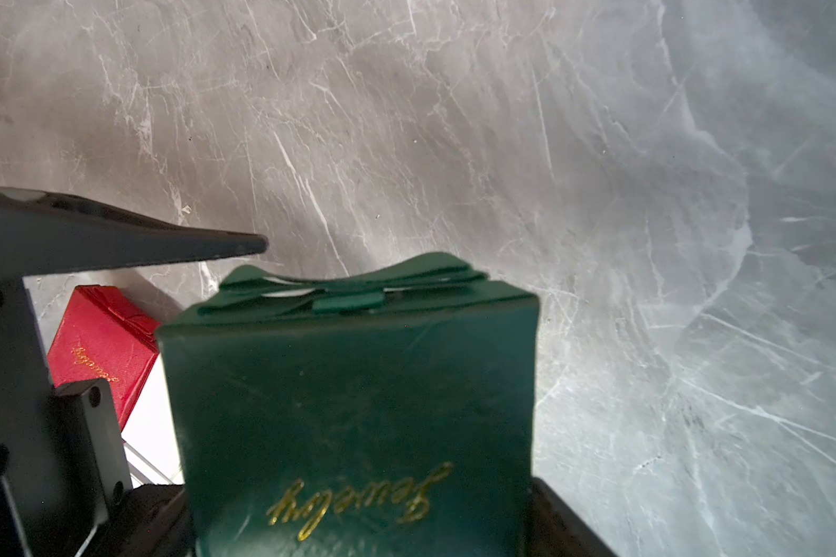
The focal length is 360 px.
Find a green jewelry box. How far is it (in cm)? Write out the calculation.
Location: (353, 391)
Opposite edges: (176, 436), (531, 436)
Apparent span = 531 − 176 = 355 px
Actual span ≈ 8.1 cm
Depth = focal length × actual span / apparent span = 360 × 8.1 / 355 = 8.2 cm
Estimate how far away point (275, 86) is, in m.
0.258
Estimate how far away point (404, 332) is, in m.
0.078
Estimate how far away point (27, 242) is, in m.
0.085
